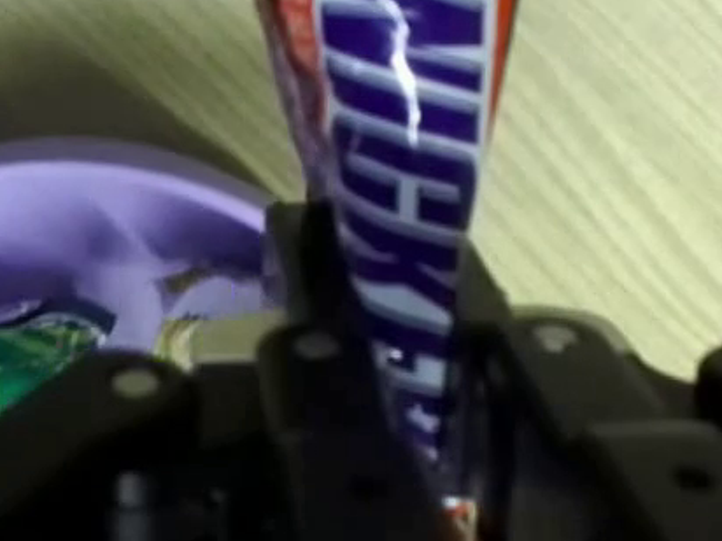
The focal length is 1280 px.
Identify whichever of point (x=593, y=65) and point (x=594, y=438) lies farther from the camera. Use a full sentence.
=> Measured from the camera, the farther of point (x=593, y=65) and point (x=594, y=438) is point (x=593, y=65).
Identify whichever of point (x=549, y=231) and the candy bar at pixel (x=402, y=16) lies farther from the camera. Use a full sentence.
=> Measured from the camera, the farther of point (x=549, y=231) and the candy bar at pixel (x=402, y=16) is point (x=549, y=231).
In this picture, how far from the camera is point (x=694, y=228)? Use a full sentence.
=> From where the picture was taken, point (x=694, y=228) is about 0.272 meters away.
